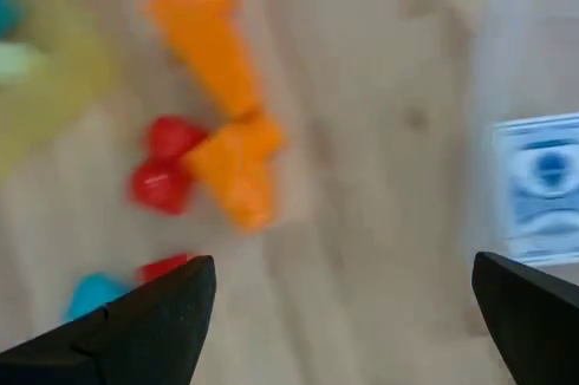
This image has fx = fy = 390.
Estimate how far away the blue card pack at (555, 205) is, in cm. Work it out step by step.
Physical span ≈ 9.2 cm
Edges: (551, 116), (558, 264)
Span in pixels = sqrt((558 - 551)^2 + (264 - 116)^2) = 148 px
Distance from the camera = focal length * physical span / span in pixels = 390 * 9.2 / 148 = 24.2 cm
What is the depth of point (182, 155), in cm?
24.4
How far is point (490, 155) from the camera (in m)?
0.261
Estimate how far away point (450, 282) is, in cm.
26.4
